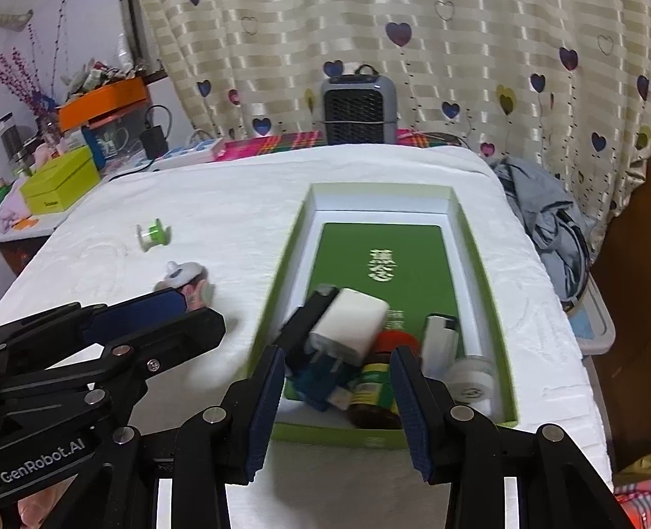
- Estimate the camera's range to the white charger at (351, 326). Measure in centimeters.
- 17.7 centimeters
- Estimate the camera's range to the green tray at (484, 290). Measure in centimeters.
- 19.6 centimeters
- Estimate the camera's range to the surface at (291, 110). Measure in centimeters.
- 71.1 centimeters
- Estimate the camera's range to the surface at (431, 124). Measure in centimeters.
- 70.6 centimeters
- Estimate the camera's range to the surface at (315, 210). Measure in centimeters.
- 32.7 centimeters
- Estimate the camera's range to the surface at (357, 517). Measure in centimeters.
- 12.3 centimeters
